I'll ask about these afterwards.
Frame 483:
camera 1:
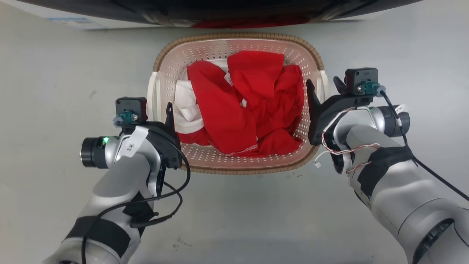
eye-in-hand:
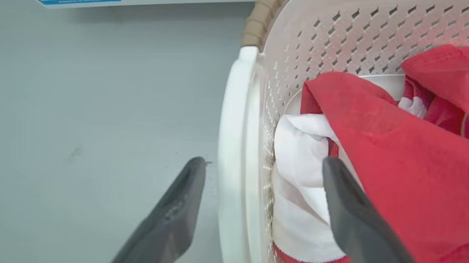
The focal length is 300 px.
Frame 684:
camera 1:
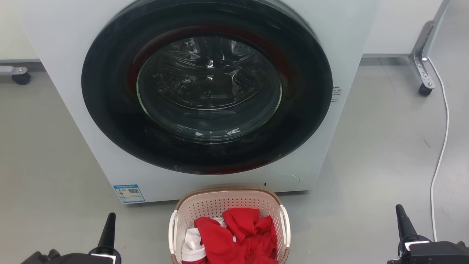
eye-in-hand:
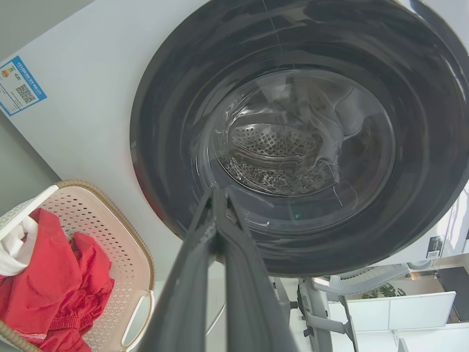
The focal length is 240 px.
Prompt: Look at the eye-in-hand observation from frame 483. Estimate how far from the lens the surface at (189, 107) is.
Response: 305 millimeters.

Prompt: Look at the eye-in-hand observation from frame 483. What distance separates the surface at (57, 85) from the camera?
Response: 318 millimeters.

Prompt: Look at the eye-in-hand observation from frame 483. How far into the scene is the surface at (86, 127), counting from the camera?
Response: 309 millimeters.

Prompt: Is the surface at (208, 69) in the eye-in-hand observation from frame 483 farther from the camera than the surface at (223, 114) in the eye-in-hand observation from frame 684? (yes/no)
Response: No.

